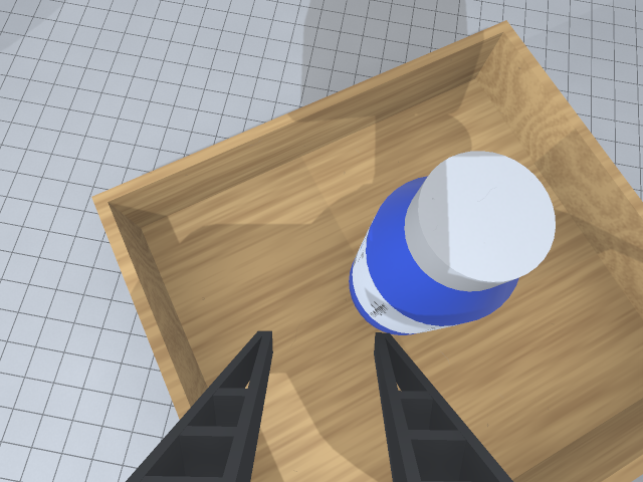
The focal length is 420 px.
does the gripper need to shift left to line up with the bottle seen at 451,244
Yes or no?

No.

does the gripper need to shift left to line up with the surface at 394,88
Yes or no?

No.

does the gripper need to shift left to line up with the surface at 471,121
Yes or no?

No.

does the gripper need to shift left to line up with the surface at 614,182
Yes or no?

No.

